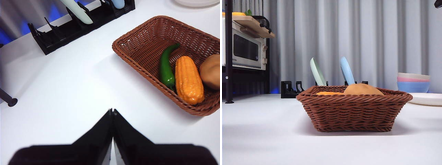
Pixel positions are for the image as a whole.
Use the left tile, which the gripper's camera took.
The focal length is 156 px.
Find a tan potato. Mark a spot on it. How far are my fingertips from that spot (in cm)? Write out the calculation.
Where the fingertips would meet: at (112, 114), depth ≈ 13.3 cm
Tan potato: at (210, 72), depth ≈ 30.3 cm
Forward = object depth - fingertip depth = 30.3 - 13.3 = 17.0 cm
Right of the fingertips ≈ 18.9 cm
Down from the fingertips ≈ -4.8 cm
Straight-line distance = √(forward² + right² + down²) = √(17.0² + 18.9² + (-4.8)²) = 25.9 cm
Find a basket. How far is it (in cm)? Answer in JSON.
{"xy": [137, 55], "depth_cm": 46.0}
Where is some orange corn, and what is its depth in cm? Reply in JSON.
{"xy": [188, 80], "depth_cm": 31.2}
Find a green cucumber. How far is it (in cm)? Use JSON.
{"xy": [166, 65], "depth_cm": 37.5}
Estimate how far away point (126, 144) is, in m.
0.08
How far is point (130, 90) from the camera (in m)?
0.41
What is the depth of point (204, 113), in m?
0.26
